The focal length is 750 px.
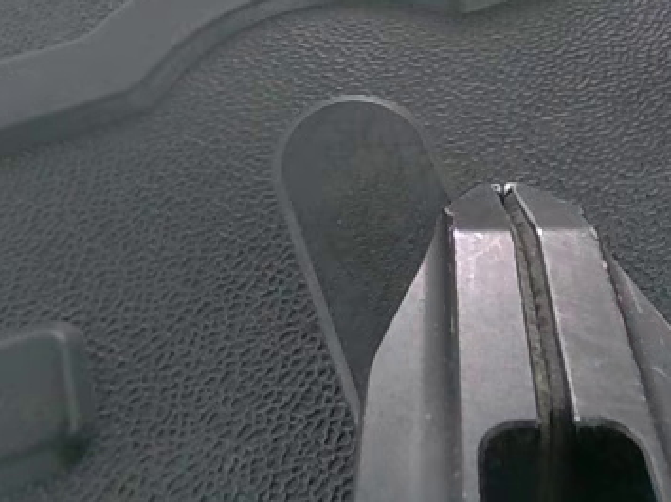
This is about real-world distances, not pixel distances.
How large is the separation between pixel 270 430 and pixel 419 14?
0.08 m

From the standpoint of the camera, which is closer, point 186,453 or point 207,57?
point 186,453

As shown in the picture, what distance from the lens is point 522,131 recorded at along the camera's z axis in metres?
0.11

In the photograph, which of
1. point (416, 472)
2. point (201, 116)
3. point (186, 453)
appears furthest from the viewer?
point (201, 116)

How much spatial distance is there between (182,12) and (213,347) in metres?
0.06

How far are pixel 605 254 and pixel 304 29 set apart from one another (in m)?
0.08

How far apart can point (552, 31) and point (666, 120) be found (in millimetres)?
26

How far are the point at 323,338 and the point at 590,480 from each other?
4.9 cm

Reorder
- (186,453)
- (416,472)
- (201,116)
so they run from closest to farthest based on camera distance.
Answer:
(416,472), (186,453), (201,116)

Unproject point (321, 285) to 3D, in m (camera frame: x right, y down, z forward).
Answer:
(-0.002, 0.005, 0.107)

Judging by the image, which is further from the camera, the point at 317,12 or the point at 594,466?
the point at 317,12

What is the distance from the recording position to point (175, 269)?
0.11 m

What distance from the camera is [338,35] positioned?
0.428 feet

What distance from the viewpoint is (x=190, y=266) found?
0.11 meters

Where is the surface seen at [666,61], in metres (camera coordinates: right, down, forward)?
(0.057, -0.033, 0.120)

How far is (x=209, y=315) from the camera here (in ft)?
0.36

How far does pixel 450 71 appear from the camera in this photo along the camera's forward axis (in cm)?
12.3

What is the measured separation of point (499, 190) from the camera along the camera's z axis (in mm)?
94

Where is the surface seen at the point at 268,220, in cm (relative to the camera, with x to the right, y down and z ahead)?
(-1.0, -0.5, 11.3)

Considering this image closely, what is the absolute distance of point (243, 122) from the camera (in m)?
0.12

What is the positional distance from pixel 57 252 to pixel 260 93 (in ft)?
0.13

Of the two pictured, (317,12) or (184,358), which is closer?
(184,358)

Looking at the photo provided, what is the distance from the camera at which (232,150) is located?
0.12 metres
